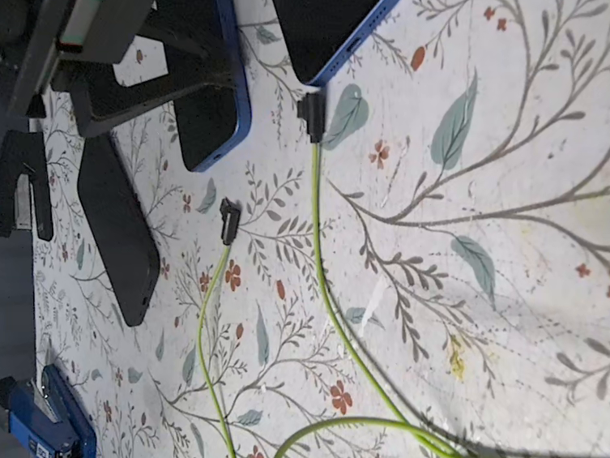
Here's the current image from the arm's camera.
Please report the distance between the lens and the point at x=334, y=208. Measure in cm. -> It's roughly 24.4 cm from the lens.
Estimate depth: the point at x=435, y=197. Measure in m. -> It's 0.195 m away.
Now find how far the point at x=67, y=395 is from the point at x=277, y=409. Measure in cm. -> That's roughly 37.8 cm.
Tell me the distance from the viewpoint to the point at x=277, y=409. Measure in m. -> It's about 0.286 m away.
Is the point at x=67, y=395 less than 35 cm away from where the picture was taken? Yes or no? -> no
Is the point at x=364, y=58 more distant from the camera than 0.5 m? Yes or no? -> no
